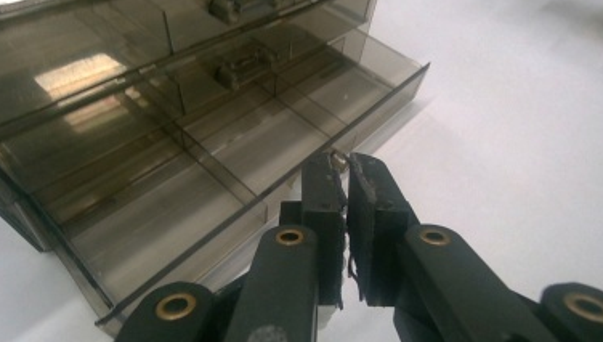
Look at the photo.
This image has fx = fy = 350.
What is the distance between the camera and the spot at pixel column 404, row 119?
~24.2 cm

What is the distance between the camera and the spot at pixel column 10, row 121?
~11.3 cm

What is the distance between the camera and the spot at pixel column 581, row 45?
~34.0 cm

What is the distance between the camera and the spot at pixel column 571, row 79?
~29.9 cm

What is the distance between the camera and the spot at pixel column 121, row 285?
~15.2 cm

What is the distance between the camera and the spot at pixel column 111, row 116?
~13.9 cm

